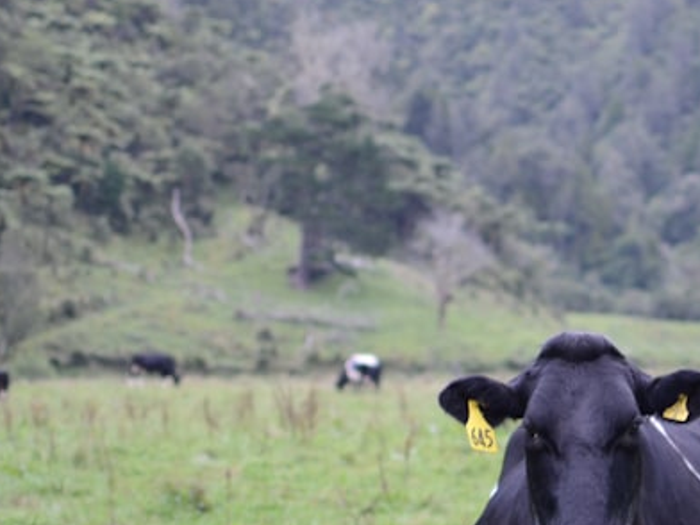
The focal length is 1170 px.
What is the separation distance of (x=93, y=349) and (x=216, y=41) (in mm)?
43532

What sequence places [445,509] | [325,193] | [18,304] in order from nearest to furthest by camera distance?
[445,509], [18,304], [325,193]

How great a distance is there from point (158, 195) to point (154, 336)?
16.5m

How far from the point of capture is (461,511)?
10.2 metres

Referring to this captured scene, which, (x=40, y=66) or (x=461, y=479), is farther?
(x=40, y=66)

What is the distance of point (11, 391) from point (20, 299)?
43.5 ft

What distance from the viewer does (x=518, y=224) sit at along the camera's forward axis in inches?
2713

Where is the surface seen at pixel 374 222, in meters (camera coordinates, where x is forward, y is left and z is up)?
(54.84, -1.19, 1.82)

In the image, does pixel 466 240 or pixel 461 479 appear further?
pixel 466 240

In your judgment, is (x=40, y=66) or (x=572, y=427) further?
(x=40, y=66)

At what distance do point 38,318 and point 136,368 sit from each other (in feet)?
21.9

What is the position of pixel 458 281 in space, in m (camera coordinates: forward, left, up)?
(52.61, -4.87, -0.85)

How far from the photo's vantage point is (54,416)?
1757 cm

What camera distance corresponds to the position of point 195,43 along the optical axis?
242 ft

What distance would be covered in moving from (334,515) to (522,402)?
6760 mm

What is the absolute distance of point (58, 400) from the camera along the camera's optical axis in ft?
68.2

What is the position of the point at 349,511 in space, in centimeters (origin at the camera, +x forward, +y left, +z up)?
(1020, 0, -217)

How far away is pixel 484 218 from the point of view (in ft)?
208

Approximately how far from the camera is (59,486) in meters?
11.4

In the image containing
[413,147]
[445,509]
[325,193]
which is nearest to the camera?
[445,509]

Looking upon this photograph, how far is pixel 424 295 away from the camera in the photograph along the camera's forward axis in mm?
54110

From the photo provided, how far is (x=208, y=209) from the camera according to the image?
58.2 m

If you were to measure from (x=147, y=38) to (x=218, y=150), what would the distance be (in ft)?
42.9
